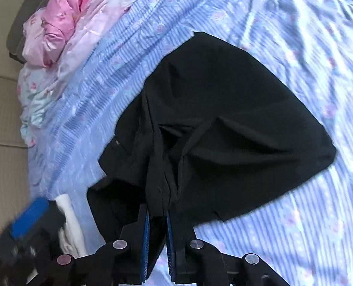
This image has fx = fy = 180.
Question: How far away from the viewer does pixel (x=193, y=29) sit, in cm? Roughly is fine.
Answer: 26

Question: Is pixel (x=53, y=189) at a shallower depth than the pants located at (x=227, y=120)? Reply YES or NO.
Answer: NO

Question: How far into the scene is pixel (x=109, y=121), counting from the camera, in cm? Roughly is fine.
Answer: 35

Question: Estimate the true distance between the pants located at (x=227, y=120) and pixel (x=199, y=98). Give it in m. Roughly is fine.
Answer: 0.06

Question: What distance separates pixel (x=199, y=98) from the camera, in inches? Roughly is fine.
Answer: 9

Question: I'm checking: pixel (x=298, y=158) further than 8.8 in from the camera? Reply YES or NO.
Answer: NO

